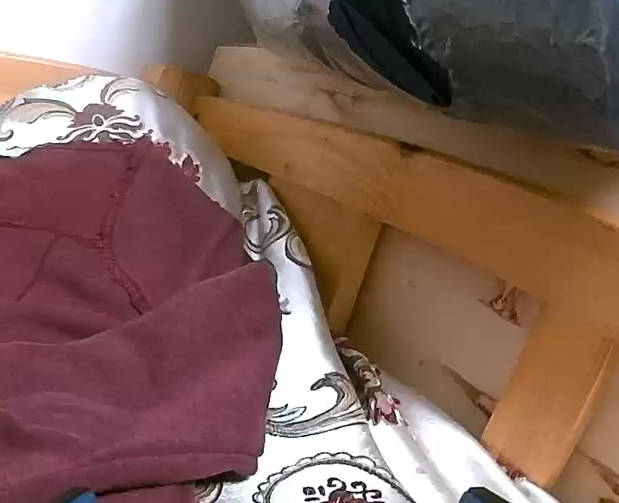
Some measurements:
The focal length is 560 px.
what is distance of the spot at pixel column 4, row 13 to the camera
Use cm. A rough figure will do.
52 cm, roughly.
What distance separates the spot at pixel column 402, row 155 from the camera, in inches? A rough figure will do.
About 14 in from the camera.
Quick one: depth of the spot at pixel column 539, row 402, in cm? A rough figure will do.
Looks like 27 cm.
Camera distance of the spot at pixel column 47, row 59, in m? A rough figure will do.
Looks like 0.57 m.
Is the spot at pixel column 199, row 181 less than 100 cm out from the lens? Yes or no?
Yes.
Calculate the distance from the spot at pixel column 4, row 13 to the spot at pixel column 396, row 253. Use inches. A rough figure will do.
~20 in
